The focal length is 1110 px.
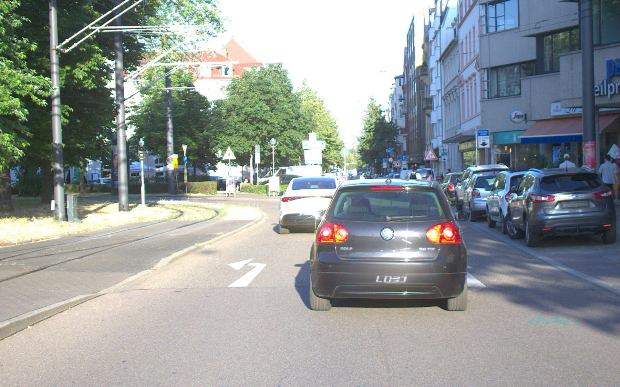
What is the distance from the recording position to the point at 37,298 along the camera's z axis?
44.4ft

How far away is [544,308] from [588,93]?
2862cm

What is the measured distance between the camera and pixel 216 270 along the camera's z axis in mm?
17898

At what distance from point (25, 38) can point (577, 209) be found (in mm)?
16724

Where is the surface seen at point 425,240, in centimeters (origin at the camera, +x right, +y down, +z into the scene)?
(120, 52, 1123)

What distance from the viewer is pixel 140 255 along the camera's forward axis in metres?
20.4

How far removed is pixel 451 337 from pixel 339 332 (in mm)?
1162

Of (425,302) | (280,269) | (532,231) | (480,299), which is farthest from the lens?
(532,231)

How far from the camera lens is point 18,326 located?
10.7 m

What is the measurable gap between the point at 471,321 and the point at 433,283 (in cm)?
67

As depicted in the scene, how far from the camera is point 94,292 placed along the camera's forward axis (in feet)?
49.0

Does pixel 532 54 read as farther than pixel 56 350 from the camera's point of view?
Yes

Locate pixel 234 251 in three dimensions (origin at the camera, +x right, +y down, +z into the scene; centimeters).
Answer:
(-145, 123, 2197)

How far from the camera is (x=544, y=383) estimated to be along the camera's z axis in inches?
322

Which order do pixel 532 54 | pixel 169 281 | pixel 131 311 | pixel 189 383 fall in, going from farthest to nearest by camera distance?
pixel 532 54, pixel 169 281, pixel 131 311, pixel 189 383

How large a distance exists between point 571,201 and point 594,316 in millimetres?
10184

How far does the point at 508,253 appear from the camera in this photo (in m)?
21.7

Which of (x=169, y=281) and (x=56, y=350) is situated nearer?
(x=56, y=350)

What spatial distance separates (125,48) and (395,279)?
32814mm

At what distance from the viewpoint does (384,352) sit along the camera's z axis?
967 cm

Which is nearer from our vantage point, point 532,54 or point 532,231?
point 532,231

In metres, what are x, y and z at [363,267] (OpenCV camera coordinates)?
(0.57, 0.79, 11.30)

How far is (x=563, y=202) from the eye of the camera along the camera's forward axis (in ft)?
71.7
